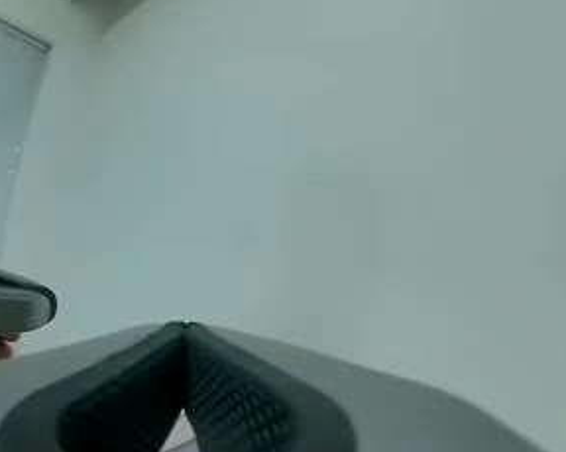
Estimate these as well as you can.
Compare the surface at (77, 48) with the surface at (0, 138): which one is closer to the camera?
The surface at (0, 138).
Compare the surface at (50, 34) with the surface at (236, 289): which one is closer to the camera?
The surface at (236, 289).
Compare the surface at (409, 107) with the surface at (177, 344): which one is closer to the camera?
The surface at (177, 344).
